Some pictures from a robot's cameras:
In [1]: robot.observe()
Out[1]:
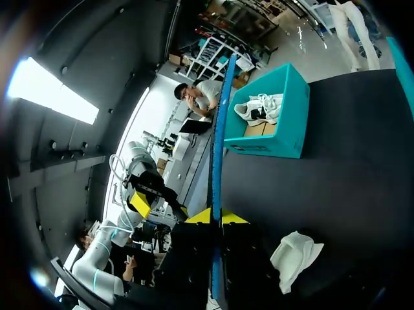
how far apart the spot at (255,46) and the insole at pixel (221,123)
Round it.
approximately 356 centimeters
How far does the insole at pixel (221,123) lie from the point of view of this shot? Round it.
approximately 9 centimeters
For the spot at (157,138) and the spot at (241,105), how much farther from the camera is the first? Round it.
approximately 86 centimeters
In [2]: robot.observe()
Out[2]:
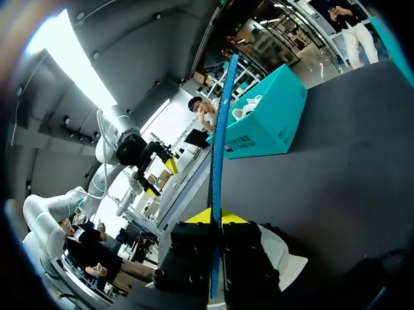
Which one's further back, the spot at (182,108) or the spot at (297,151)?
the spot at (182,108)
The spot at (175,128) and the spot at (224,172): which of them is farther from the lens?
the spot at (175,128)
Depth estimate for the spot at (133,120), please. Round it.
approximately 398 centimeters
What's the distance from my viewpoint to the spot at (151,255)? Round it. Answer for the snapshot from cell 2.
approximately 307 centimeters
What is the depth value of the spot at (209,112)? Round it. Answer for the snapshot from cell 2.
approximately 163 centimeters
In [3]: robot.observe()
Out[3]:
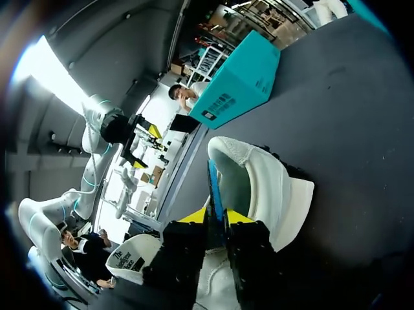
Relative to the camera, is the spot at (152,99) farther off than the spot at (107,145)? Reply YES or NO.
YES
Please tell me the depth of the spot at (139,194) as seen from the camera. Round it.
approximately 409 centimeters
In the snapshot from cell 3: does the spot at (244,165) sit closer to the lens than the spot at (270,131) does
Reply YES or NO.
YES
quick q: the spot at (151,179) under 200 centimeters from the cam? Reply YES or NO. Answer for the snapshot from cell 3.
NO
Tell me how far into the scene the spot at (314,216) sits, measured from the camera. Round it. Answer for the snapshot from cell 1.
approximately 25 centimeters
